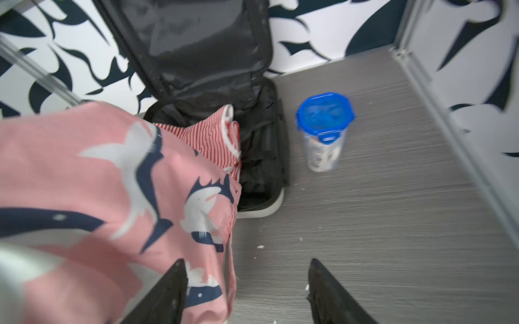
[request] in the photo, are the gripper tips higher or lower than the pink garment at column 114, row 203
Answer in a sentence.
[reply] The gripper tips are lower in the photo.
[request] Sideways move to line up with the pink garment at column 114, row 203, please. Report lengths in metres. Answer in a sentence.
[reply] The lateral offset of the pink garment at column 114, row 203 from the gripper fingertips is 0.091 m left.
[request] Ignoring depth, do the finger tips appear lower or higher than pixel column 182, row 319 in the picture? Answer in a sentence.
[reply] In the picture, the finger tips appear higher than pixel column 182, row 319.
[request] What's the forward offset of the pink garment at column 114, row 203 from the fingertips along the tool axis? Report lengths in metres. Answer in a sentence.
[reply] The forward offset of the pink garment at column 114, row 203 from the gripper's fingertips along the gripper's pointing direction is 0.039 m.
